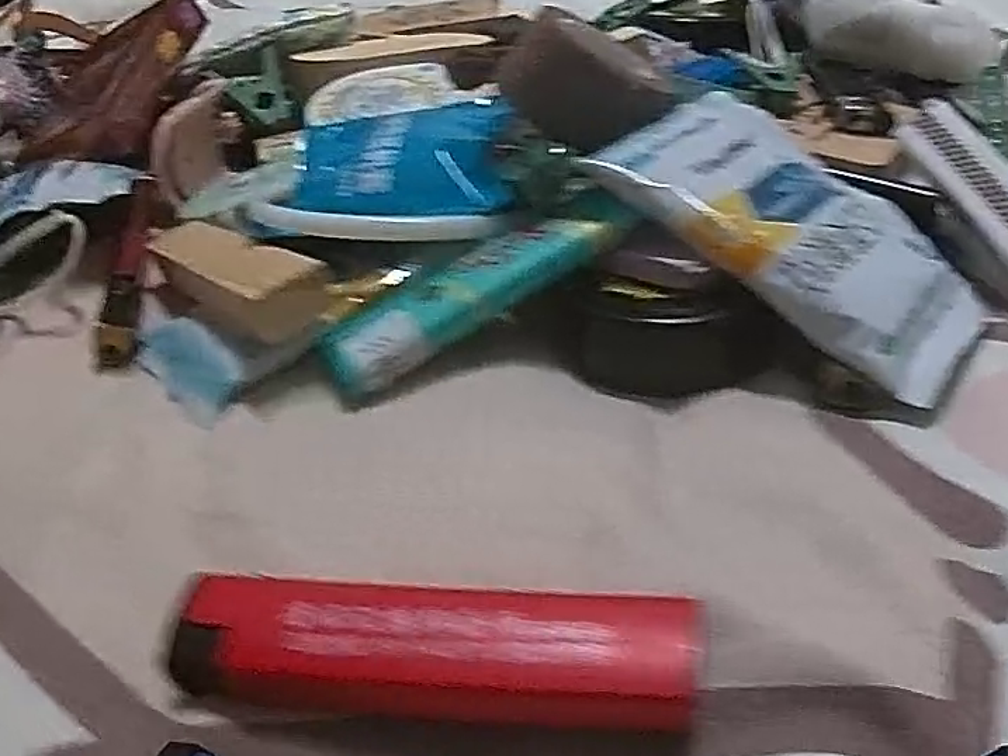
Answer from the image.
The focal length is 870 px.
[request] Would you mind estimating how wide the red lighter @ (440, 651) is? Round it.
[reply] Around 2 centimetres, I'd say.
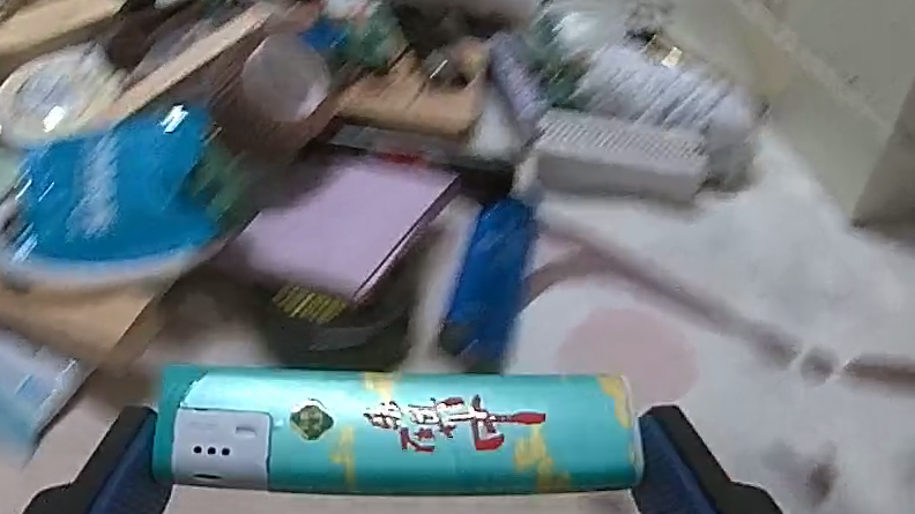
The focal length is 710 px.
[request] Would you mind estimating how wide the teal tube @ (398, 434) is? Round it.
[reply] Around 2 centimetres, I'd say.
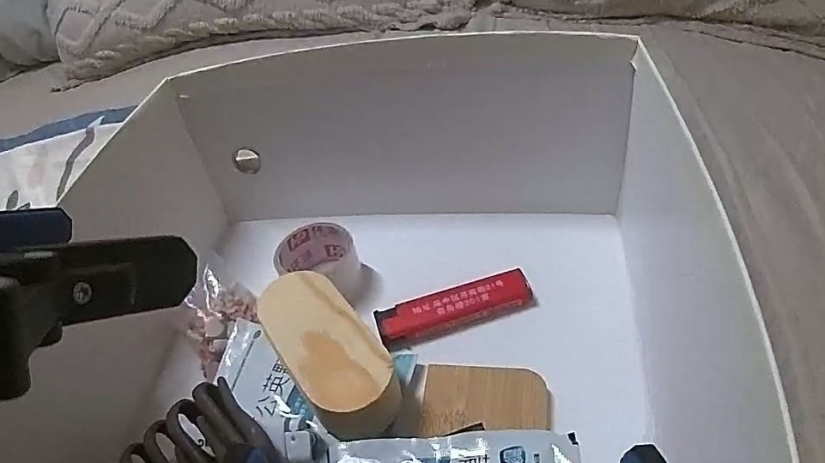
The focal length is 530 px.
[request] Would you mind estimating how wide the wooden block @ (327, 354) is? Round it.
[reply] Around 4 centimetres, I'd say.
